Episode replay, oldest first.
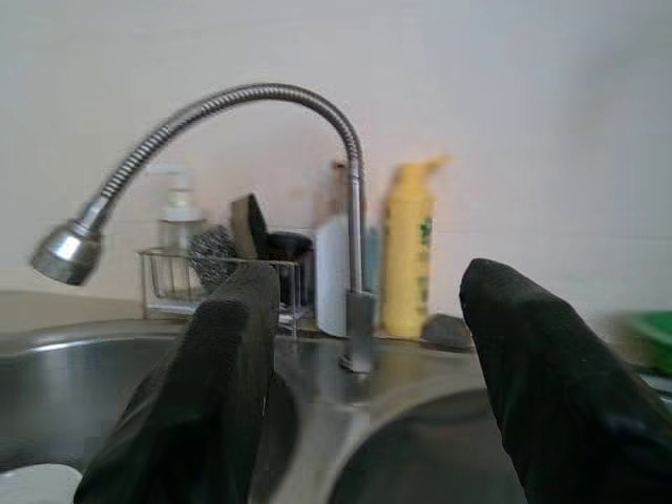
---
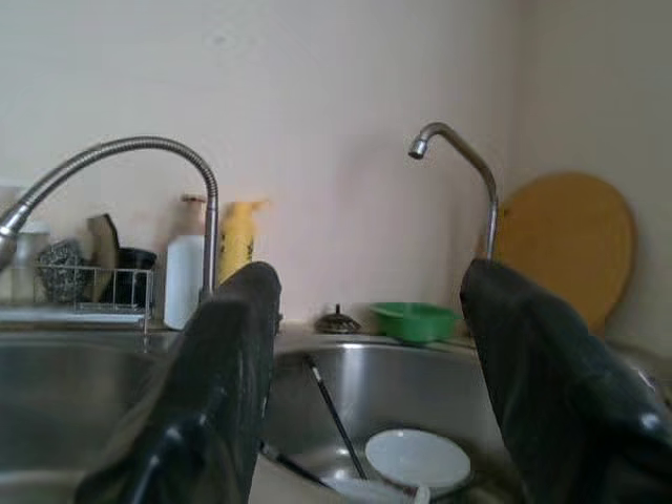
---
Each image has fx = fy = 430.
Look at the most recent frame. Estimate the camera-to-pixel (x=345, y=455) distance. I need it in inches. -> Around 21.9 inches.
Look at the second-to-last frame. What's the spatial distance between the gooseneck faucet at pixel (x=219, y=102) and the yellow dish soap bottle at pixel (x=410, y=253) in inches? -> Around 9.2 inches.
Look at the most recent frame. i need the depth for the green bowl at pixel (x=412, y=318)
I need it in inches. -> Around 25.0 inches.
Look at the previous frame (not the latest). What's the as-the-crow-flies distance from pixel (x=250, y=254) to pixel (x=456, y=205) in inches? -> Around 9.0 inches.
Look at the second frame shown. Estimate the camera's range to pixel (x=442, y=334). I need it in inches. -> Around 25.8 inches.
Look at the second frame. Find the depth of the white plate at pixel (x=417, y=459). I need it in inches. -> Around 21.5 inches.
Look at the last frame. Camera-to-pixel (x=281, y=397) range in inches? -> Around 21.6 inches.
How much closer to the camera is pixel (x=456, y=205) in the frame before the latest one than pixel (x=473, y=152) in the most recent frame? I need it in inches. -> 8.4 inches.
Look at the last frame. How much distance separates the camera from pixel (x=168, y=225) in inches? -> Around 25.0 inches.
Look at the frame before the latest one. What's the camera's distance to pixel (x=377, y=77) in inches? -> Around 18.8 inches.
